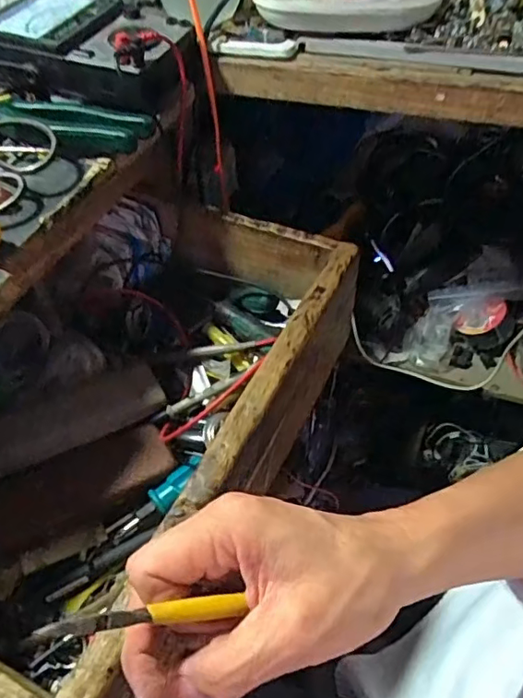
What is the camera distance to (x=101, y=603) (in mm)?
391

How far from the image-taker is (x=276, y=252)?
1.675 ft

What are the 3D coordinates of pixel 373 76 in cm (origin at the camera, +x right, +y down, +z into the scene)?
(9.6, -23.6, 49.5)

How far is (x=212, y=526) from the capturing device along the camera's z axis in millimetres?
238

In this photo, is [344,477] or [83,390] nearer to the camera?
[83,390]

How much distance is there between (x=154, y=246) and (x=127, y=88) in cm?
14.3

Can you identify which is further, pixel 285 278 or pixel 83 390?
pixel 285 278

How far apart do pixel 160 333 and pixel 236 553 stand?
1.068 feet

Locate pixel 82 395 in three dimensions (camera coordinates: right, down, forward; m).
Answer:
(-0.150, 0.039, 0.466)

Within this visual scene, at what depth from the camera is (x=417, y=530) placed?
269mm

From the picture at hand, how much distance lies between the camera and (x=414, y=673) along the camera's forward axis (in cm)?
45.3

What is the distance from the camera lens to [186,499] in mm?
341

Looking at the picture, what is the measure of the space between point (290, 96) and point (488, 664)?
1.665 feet

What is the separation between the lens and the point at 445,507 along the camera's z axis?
0.920ft

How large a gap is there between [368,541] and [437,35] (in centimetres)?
44.8

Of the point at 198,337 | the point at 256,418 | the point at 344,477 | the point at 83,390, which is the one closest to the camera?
the point at 256,418

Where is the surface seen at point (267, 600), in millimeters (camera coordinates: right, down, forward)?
(2, 103, 231)

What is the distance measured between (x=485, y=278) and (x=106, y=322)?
53.7cm

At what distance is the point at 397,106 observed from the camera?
1.643ft

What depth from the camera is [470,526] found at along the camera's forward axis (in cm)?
27.8

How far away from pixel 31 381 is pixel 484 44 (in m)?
0.481

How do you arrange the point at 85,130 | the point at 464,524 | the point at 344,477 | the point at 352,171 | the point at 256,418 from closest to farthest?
the point at 464,524 → the point at 256,418 → the point at 85,130 → the point at 352,171 → the point at 344,477

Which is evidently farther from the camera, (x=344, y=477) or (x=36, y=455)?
(x=344, y=477)
